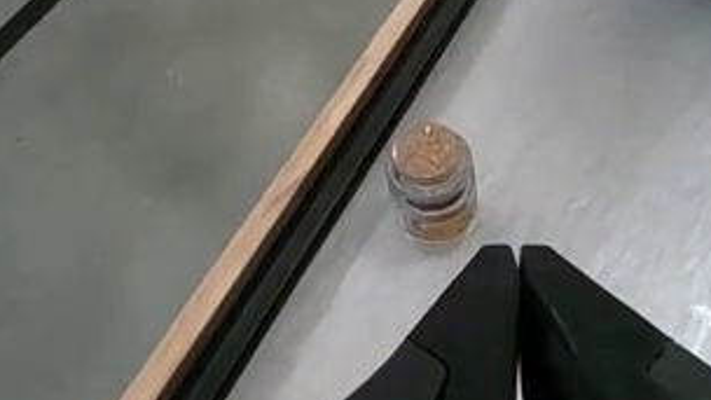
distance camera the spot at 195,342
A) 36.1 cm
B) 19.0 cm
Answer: A
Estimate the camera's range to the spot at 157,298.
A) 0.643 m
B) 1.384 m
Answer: B
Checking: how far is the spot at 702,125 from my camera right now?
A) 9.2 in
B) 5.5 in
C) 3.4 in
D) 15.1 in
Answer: D
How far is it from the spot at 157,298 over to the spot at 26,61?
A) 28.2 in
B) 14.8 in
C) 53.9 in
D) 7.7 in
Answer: A
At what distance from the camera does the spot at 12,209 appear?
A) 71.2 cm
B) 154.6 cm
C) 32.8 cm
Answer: B
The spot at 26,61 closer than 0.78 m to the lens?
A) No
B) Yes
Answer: A
